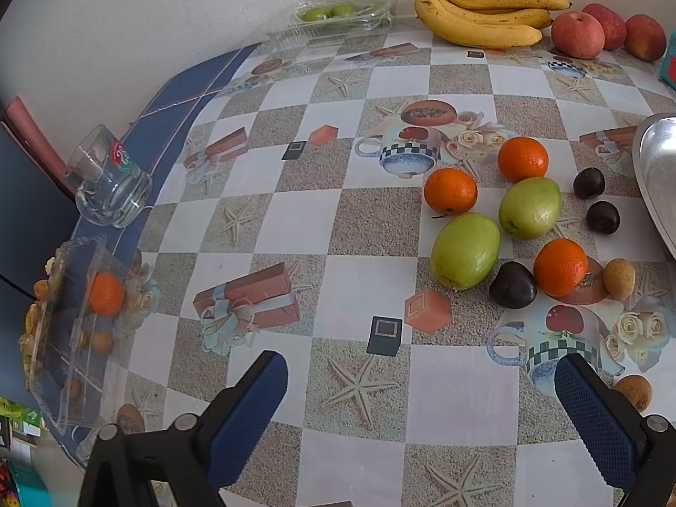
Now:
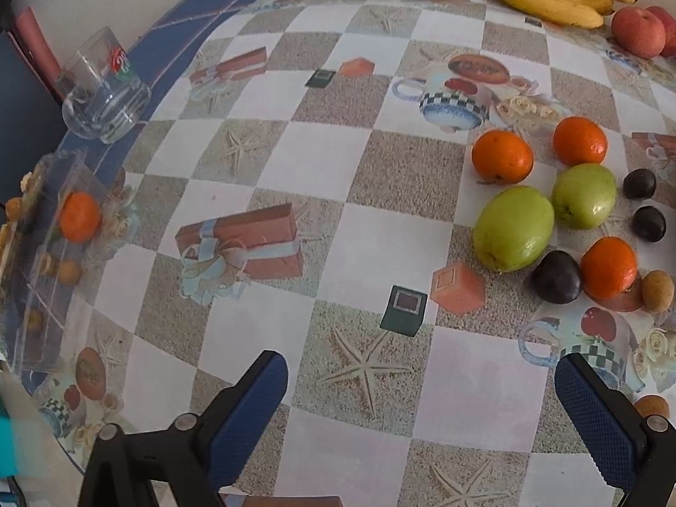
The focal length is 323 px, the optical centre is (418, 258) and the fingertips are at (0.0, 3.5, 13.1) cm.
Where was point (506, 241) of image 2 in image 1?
[454, 264]
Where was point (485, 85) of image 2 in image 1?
[435, 128]
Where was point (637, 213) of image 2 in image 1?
[589, 210]
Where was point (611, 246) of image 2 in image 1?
[556, 247]
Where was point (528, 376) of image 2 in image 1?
[501, 377]
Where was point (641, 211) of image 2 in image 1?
[593, 208]
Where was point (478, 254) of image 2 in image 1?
[438, 278]
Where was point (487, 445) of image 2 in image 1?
[473, 442]
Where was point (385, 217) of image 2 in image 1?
[361, 262]
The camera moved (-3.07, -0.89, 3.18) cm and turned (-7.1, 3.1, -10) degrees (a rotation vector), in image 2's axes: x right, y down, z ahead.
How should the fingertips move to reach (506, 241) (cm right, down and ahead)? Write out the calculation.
Same point in image 1: (454, 264)
Lens distortion: small
With the camera's turn undone = (454, 264) rotated by (7.1, -3.1, 10) degrees = (438, 229)
Shift in x = 438 - 506 = -68 px
Pixels from centre = 438 - 418 = 20 px
Depth = (focal length × move right - pixels from centre × move ahead) / shift = (323 × (-3.07) - 20 × 3.18) / (-68) = (-991.61 - 63.6) / (-68) = -1055.21 / (-68) = 15.5 cm
Right of the camera = (x - centre x) × depth / focal length = (506 - 418) × 15.5 / 323 = 4.2 cm
Down from the camera = (y - centre y) × depth / focal length = (241 - 258) × 15.5 / 323 = -0.8 cm
From the fingertips = (right, down, depth) - fingertips = (4.2, -0.8, 15.5) - (0.0, 3.5, 13.1) = (4.2, -4.3, 2.4) cm
Between the fingers? no
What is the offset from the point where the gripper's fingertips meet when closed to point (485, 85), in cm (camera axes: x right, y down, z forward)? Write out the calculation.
Same point in image 1: (435, 128)
Lens distortion: too large to triangulate
Depth by eye ≈ 23.4 cm
Right of the camera ≈ 5.5 cm
Down from the camera ≈ -14.2 cm
From the fingertips = (right, down, depth) - fingertips = (5.5, -14.2, 23.4) - (0.0, 3.5, 13.1) = (5.5, -17.7, 10.3) cm
Between the fingers? no
